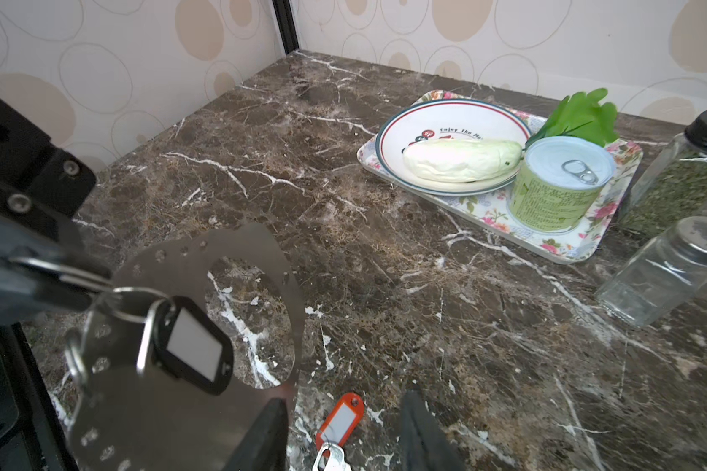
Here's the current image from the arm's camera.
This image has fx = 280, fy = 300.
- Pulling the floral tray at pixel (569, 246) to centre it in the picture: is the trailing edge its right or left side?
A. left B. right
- B
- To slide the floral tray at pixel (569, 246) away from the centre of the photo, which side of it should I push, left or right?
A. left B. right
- A
